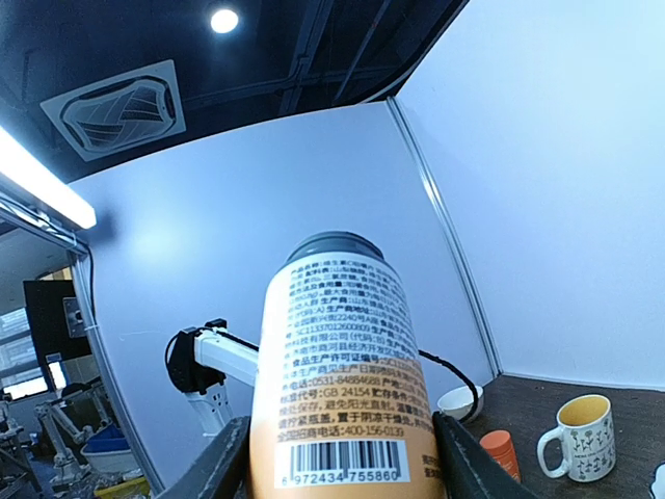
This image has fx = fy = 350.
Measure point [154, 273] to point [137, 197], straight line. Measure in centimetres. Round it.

Around 21 centimetres.

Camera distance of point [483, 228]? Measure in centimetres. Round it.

I'd say 91 centimetres.

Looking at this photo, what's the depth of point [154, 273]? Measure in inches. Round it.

Approximately 31 inches.

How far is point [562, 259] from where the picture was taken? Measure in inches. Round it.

I'd say 27 inches.

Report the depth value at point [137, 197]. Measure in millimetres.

Roughly 807 millimetres from the viewpoint.

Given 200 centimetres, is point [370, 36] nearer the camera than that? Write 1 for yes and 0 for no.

0

